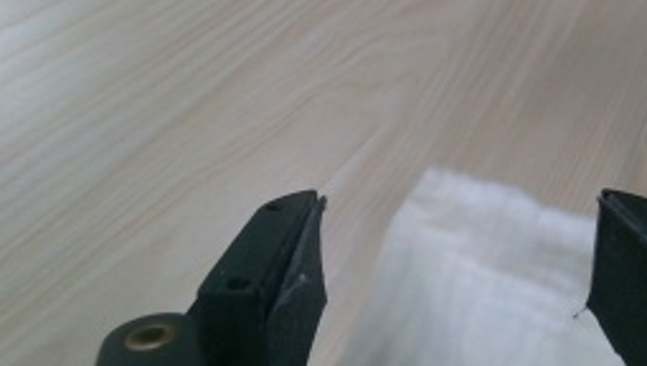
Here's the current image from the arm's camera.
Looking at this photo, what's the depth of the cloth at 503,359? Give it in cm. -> 16.5 cm.
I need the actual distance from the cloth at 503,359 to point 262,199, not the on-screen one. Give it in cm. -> 9.5 cm.
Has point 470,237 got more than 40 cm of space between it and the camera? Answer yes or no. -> No.
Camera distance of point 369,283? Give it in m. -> 0.177 m.
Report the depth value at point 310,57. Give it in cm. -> 23.4 cm.
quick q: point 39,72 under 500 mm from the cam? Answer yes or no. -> Yes.
